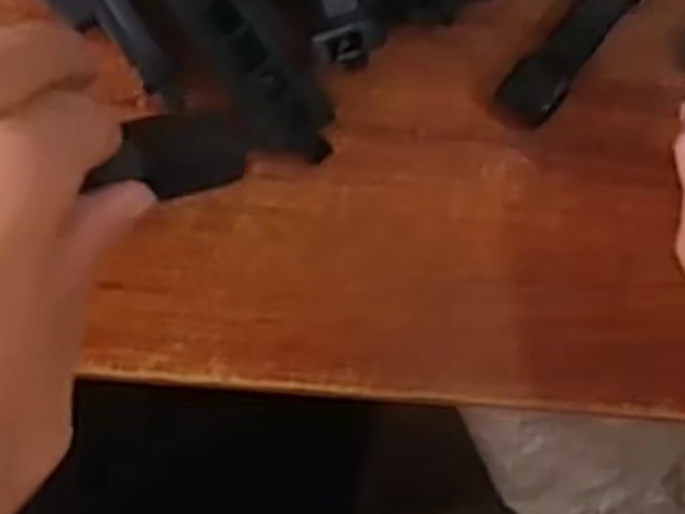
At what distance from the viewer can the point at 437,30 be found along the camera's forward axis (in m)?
0.275

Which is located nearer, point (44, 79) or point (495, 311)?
point (44, 79)

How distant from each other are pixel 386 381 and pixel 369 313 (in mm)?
17

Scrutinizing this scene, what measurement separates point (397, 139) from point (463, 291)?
0.132 ft

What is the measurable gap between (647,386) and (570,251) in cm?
3.8

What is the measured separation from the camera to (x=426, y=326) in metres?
0.269

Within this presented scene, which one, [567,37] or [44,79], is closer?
[44,79]

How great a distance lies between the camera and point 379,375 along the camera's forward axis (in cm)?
26.7

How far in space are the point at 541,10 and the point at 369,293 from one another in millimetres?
83

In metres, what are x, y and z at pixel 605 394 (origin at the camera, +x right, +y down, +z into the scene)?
(0.064, 0.034, 0.271)

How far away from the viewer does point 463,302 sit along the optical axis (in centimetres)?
27.0

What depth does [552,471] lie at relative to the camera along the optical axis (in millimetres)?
391

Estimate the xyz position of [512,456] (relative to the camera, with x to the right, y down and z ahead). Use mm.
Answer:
(60, 70, 390)

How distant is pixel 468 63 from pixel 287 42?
48 millimetres

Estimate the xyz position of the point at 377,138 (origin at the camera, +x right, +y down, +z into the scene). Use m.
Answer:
(0.008, -0.029, 0.273)

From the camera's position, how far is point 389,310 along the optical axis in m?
0.268

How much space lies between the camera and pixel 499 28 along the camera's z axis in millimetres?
277

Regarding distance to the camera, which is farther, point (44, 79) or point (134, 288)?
point (134, 288)

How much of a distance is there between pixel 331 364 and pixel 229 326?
26mm

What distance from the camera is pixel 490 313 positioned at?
26.9 centimetres

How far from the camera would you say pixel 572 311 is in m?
0.269
